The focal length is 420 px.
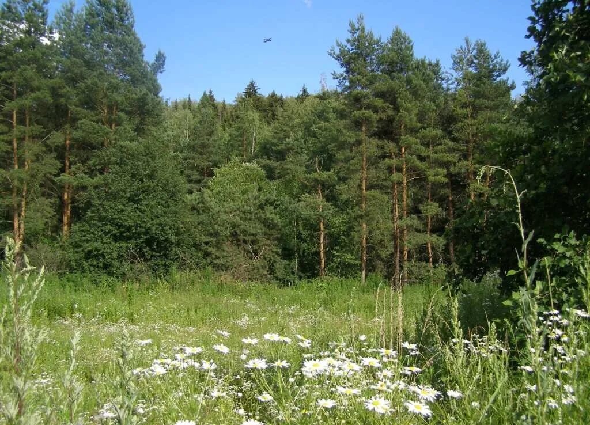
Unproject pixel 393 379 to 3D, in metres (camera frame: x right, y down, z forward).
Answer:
(0.60, 1.02, 2.57)

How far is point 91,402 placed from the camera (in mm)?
3996

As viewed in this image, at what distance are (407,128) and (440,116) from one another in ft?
19.0

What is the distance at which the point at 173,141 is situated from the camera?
29.6m

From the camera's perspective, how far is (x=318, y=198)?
795 inches

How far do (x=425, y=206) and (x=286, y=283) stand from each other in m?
7.50

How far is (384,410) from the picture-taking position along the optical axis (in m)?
1.86

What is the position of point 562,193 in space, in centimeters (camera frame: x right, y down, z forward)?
(244, -18, 384)

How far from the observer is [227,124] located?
4906 centimetres

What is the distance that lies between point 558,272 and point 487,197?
44.0 inches

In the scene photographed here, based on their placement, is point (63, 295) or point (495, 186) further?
point (63, 295)

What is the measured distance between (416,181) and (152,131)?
44.4 ft

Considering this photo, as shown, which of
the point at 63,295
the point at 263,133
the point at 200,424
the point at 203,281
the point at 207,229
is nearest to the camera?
the point at 200,424

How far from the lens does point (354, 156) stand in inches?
739

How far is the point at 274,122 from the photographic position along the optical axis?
3688 cm

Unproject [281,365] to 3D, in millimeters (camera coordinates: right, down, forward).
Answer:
(-82, 929, 2561)

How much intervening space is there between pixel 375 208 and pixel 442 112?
817 cm

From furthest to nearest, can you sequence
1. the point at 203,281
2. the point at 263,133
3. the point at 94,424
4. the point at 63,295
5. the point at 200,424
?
the point at 263,133
the point at 203,281
the point at 63,295
the point at 94,424
the point at 200,424

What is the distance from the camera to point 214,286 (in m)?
14.8

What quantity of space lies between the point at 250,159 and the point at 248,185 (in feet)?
37.3

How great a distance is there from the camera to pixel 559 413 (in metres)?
1.34

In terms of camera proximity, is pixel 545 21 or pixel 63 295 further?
pixel 63 295

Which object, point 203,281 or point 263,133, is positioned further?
point 263,133
